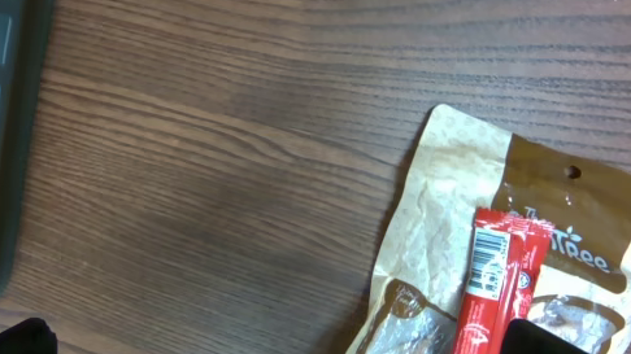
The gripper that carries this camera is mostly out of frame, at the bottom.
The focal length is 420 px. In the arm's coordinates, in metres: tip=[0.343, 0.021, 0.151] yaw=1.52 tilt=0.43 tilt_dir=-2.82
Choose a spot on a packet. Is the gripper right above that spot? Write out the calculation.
Packet: at (610, 282)
Going straight down, the gripper lands at: (312, 237)
Offset right in the image ≈ 0.149 m
Offset up in the image ≈ -0.012 m
Image right, in the arm's axes = (cos(yaw), sin(yaw)) = (cos(1.52), sin(1.52)) = (0.051, 0.999)
Image up, in the arm's axes = (-sin(yaw), cos(yaw)) = (-0.999, 0.051)
Move = offset right * image right + offset up * image up = 0.149 * (0.051, 0.999) + (-0.012) * (-0.999, 0.051) = (0.020, 0.148) m
Goal = tip + move = (0.343, 0.021) + (0.020, 0.148) = (0.363, 0.169) m
Length of the move = sqrt(0.020^2 + 0.148^2) = 0.149 m
Lined up (within 0.02 m)? 0.149 >= 0.02, so no
